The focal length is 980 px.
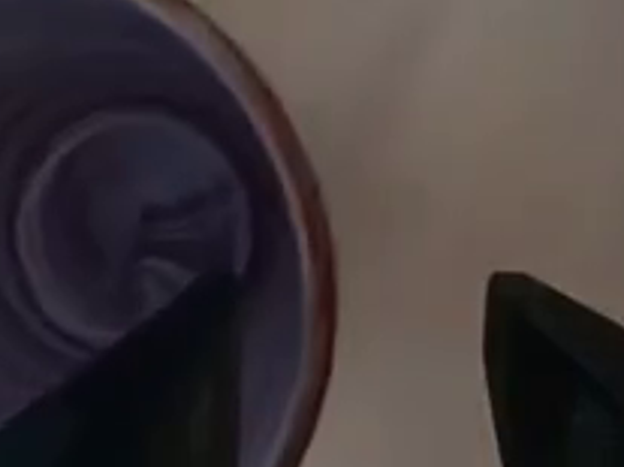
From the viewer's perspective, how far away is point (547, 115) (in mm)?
211

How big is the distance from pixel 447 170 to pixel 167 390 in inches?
5.71

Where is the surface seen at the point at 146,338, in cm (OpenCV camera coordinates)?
(-1.5, 0.9, 8.7)

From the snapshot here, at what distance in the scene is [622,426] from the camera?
76mm

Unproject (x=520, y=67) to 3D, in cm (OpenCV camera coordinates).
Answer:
(4.5, -3.6, 21.0)

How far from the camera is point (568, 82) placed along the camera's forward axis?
0.21 metres

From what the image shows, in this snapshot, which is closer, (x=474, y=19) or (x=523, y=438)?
(x=523, y=438)

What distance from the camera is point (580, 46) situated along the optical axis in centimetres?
20.9

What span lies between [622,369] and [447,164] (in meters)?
0.13

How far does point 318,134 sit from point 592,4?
2.57 inches

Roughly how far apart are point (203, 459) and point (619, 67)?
15.8 centimetres

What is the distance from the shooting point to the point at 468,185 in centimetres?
21.2

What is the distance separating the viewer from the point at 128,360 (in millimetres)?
82

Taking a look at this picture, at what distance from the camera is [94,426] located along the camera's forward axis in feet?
0.23

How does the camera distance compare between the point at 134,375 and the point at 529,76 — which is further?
the point at 529,76

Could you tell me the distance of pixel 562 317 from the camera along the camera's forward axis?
0.10m

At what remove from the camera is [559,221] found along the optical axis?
21.3 centimetres

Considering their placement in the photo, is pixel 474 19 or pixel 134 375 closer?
pixel 134 375

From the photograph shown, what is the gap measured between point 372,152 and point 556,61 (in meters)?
0.04

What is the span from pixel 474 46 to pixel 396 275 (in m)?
0.05

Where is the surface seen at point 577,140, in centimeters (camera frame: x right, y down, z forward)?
(5.7, -2.0, 21.1)
